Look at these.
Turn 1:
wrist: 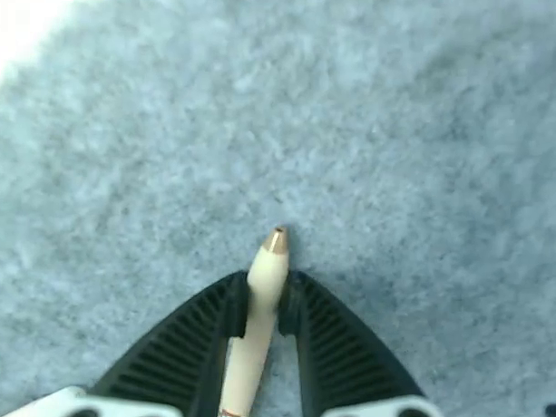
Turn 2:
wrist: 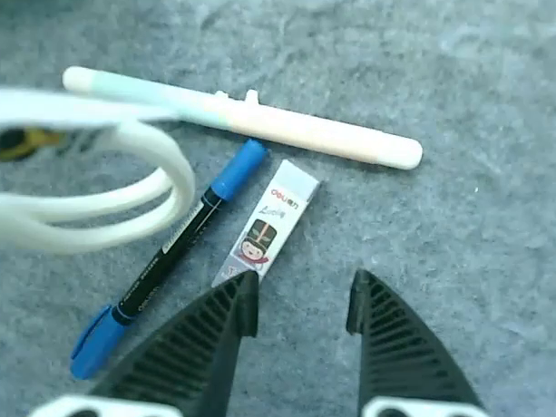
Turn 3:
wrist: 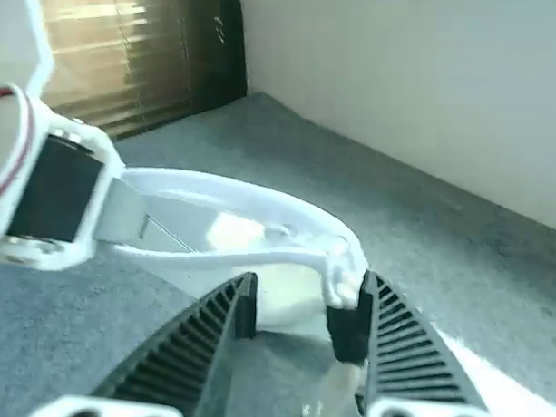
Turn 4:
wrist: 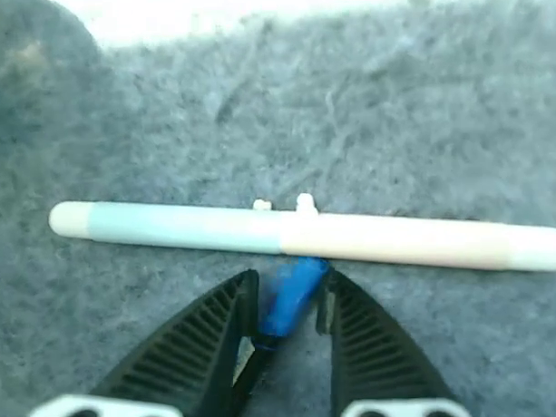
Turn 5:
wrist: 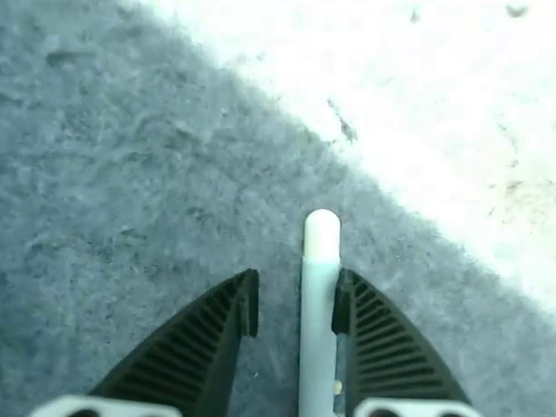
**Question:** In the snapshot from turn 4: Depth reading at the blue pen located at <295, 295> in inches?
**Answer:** About 4.9 inches

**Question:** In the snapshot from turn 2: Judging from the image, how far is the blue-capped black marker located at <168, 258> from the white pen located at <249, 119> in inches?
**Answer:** About 2.8 inches

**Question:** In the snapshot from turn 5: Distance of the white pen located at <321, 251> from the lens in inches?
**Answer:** About 5.3 inches

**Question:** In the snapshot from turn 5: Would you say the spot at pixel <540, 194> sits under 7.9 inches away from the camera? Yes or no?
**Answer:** Yes

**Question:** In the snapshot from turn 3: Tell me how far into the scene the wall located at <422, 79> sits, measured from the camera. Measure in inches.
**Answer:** About 18.3 inches

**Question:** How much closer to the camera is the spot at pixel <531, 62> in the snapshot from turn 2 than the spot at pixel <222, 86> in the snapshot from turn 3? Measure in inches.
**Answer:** 23.2 inches

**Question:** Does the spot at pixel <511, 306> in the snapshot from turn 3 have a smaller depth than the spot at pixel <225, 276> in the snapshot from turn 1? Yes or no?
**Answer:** No

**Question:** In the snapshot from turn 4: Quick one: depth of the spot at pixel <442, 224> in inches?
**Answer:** About 4.2 inches

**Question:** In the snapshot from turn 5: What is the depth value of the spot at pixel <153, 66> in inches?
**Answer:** About 4.8 inches

